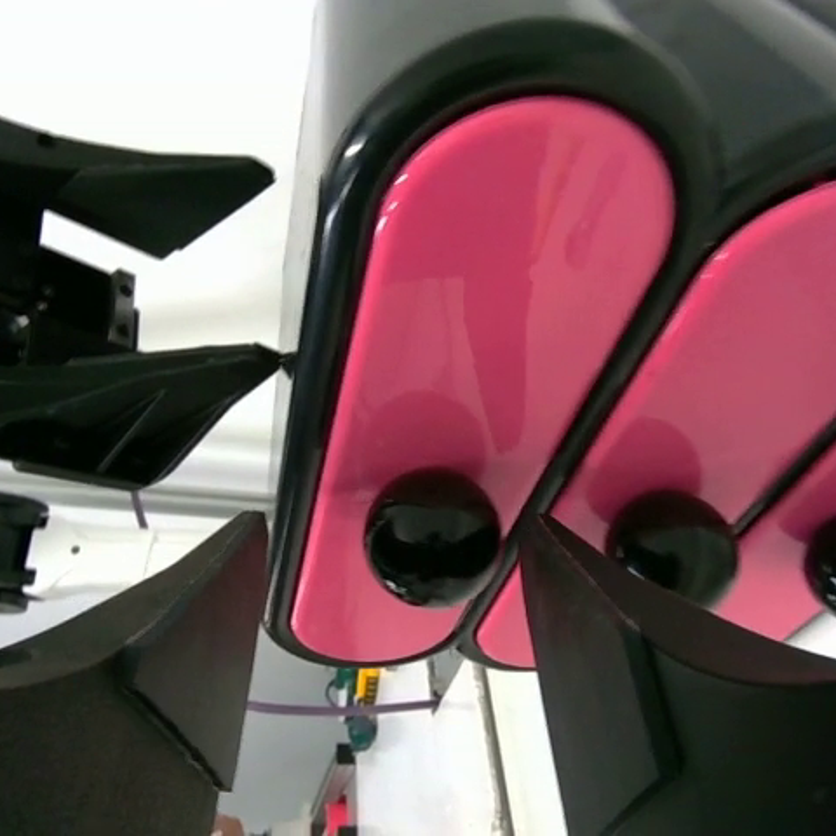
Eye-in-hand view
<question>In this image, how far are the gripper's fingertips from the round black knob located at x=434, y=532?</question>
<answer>1.2 centimeters</answer>
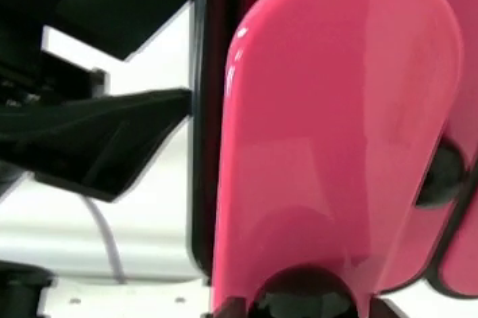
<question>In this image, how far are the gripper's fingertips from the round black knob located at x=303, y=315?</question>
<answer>1.4 centimeters</answer>
